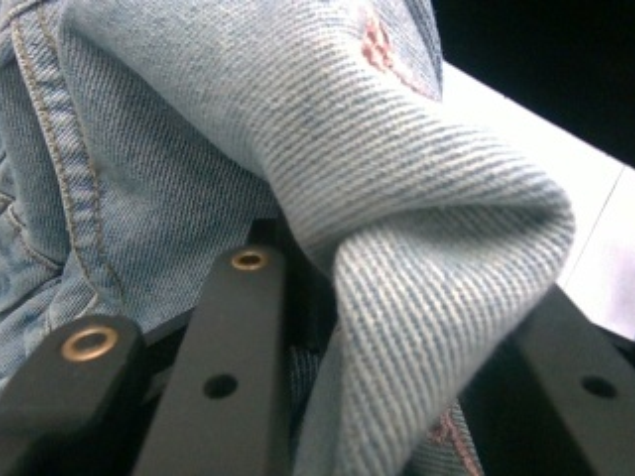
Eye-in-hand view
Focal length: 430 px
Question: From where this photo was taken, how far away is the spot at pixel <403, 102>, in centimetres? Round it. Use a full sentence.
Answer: The depth of the spot at pixel <403, 102> is 7 cm.

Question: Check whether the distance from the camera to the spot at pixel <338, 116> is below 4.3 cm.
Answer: No

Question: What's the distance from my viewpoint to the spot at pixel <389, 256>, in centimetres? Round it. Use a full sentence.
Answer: The camera sees the spot at pixel <389, 256> at a depth of 7 cm.

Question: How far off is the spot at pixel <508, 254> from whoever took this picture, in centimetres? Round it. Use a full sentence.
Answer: From the viewpoint of this photo, the spot at pixel <508, 254> is 7 cm away.

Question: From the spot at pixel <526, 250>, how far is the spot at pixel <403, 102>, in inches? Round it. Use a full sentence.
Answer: The vector from the spot at pixel <526, 250> to the spot at pixel <403, 102> has a length of 1 in.

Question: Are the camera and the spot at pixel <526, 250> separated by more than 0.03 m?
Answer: Yes

